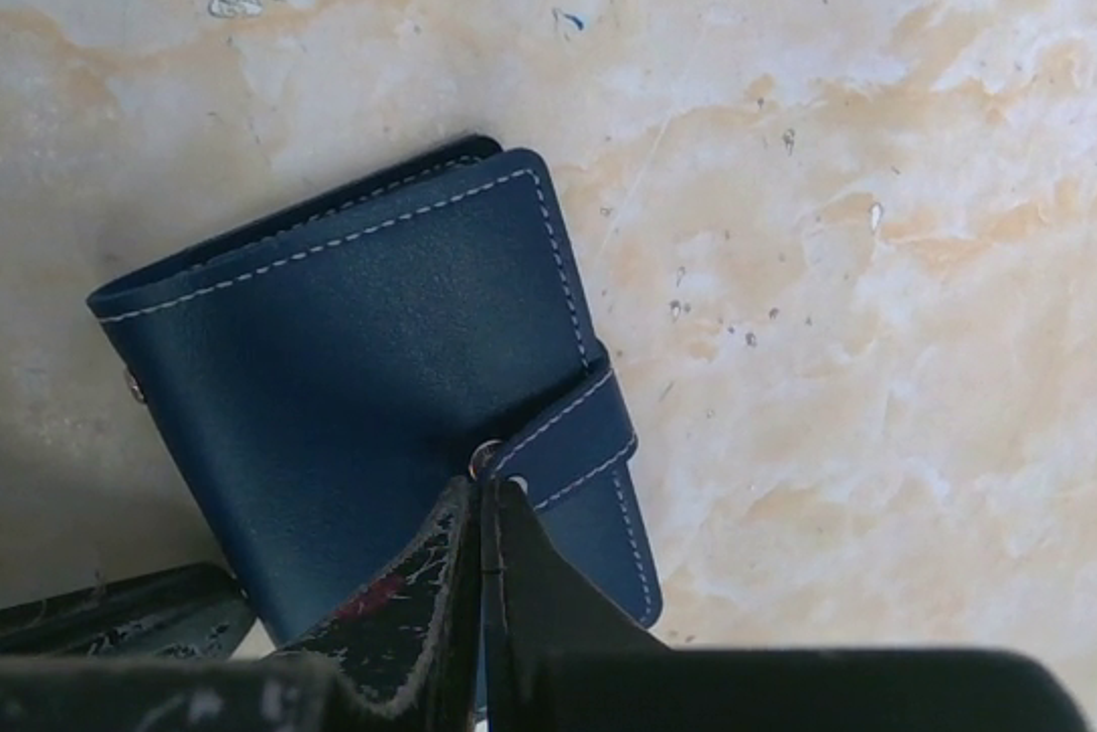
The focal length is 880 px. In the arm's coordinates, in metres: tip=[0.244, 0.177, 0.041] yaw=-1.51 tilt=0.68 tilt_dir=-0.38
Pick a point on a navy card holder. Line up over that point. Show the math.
Navy card holder: pixel (340, 369)
Going straight down, the gripper lands at: (464, 466)
Error right in the image ≈ -0.022 m
Error up in the image ≈ 0.019 m
Image right, in the arm's axes = (cos(yaw), sin(yaw)) = (cos(-1.51), sin(-1.51)) = (0.061, -0.998)
Image up, in the arm's axes = (-sin(yaw), cos(yaw)) = (0.998, 0.061)
Move = error right × image right + error up × image up = -0.022 × (0.061, -0.998) + 0.019 × (0.998, 0.061) = (0.018, 0.023) m
Target = tip + move = (0.244, 0.177) + (0.018, 0.023) = (0.262, 0.200) m
Distance to move = √(0.018² + 0.023²) = 0.029 m
Already lined up (within 0.02 m)? 0.029 ≥ 0.02, so no
